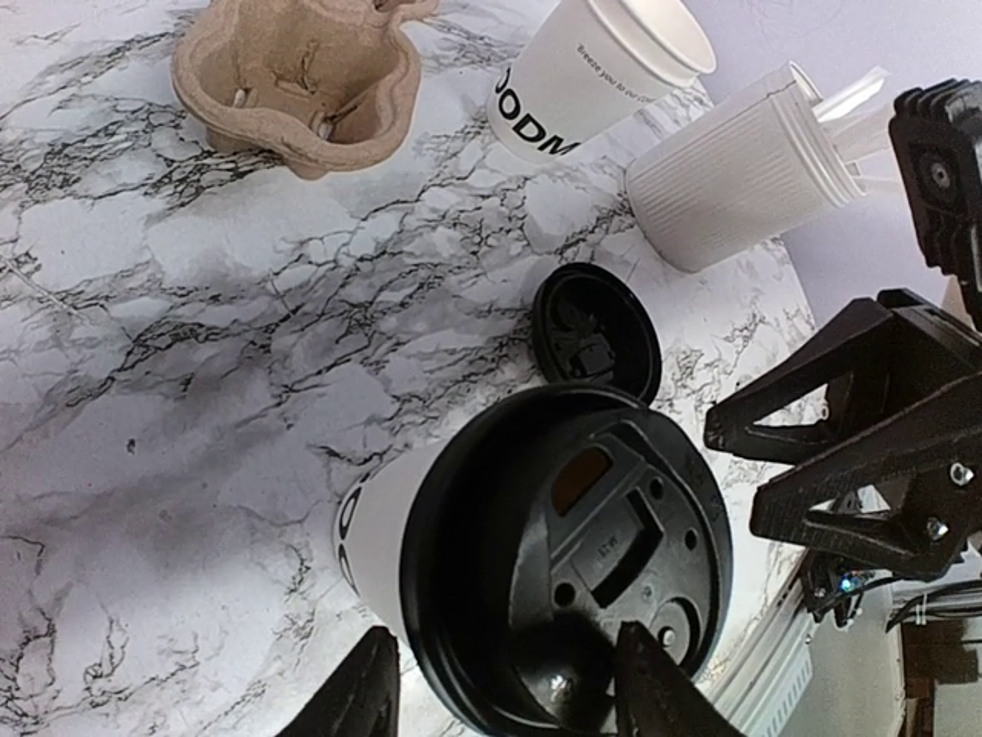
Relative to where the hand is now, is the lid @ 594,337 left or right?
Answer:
Right.
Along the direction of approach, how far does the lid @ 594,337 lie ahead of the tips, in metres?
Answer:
About 0.220 m.
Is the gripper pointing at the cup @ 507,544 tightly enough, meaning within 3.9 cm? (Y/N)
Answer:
Y.
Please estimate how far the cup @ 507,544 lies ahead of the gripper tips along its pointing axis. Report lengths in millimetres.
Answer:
About 6 mm.
